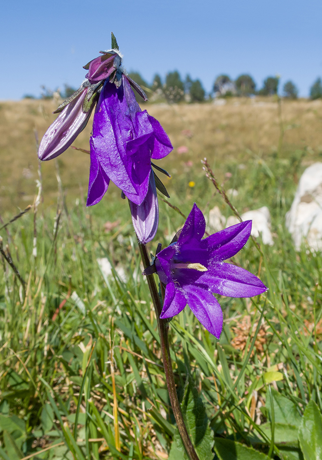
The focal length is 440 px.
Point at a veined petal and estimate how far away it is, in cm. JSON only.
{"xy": [117, 138], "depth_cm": 13.8}
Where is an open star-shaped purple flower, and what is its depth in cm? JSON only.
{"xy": [204, 271], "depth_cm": 15.6}
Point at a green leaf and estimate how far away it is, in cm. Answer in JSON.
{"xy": [282, 434], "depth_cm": 19.3}
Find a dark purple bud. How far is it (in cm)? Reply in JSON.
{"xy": [65, 128], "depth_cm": 14.5}
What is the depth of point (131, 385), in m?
0.237
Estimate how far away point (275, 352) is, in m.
0.251
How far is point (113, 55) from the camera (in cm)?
13.9
